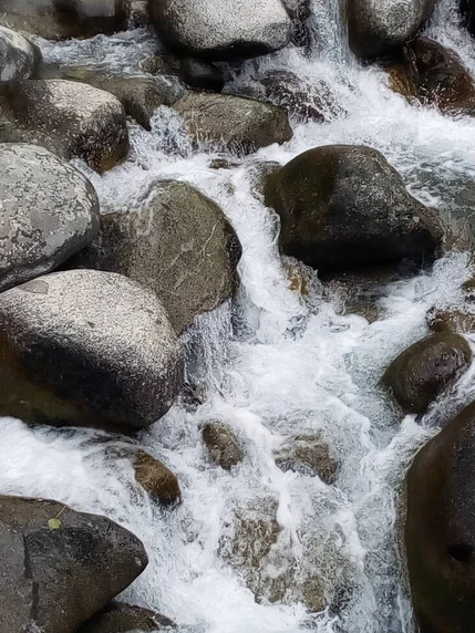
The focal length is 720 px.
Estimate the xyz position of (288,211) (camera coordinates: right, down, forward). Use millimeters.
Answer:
(417, -856, 5872)

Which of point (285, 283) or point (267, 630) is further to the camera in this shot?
point (285, 283)

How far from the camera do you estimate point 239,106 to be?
22.6ft

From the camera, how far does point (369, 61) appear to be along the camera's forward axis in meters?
8.49

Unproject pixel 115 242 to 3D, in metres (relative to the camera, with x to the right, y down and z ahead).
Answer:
(-0.90, -0.54, 5.30)

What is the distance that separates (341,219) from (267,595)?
9.43 feet

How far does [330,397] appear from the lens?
4.92 metres

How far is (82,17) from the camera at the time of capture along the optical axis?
7826mm

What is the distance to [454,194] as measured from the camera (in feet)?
21.9

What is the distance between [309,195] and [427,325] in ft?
4.57

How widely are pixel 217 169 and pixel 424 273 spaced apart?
2091 mm

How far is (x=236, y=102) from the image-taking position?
22.7 ft

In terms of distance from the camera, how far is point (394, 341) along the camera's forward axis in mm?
5265

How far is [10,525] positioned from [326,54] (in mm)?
6815

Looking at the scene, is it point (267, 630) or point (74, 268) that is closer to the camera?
point (267, 630)

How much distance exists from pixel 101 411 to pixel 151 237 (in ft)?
5.38

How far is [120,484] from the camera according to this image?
405 cm

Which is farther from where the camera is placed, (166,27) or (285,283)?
(166,27)

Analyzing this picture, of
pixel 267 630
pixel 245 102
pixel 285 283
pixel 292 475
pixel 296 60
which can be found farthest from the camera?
pixel 296 60

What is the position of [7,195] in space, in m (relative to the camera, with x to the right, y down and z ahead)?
(-1.54, -0.81, 4.78)

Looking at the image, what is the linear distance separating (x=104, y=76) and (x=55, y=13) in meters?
1.21

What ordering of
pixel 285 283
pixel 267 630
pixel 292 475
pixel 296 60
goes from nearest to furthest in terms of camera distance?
pixel 267 630, pixel 292 475, pixel 285 283, pixel 296 60

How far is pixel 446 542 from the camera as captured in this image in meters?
3.35
